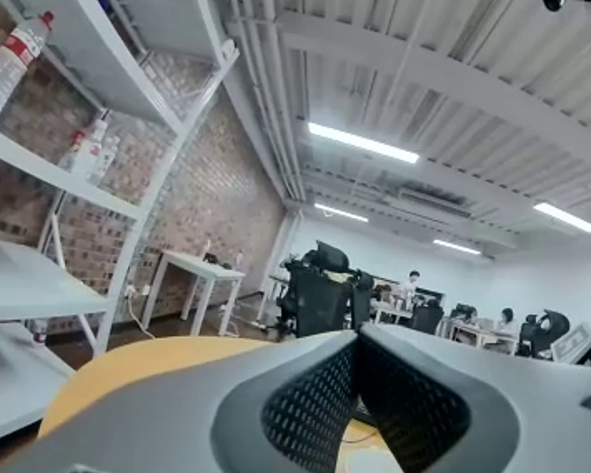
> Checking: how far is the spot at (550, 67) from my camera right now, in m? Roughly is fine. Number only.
1.0
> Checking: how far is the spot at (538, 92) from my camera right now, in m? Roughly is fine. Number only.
1.3
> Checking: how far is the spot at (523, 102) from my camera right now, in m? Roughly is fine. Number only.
1.3
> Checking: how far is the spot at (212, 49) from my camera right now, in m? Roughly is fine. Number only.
1.0
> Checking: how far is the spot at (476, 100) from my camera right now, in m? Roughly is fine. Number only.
1.4
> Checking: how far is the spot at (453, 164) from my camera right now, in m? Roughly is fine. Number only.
2.8
